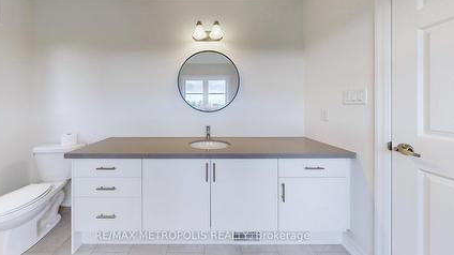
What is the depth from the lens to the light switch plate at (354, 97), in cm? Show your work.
Edge pixels: (342, 97), (367, 96)
Actual size across the line of sight ≈ 17.3 cm
Size in the image = √((367 − 342)² + (97 − 96)²) = 25 px
Focal length ≈ 220 px
Distance from the camera = focal length × actual size ÷ size in the image = 220 × 17.3 ÷ 25 = 152.2 cm
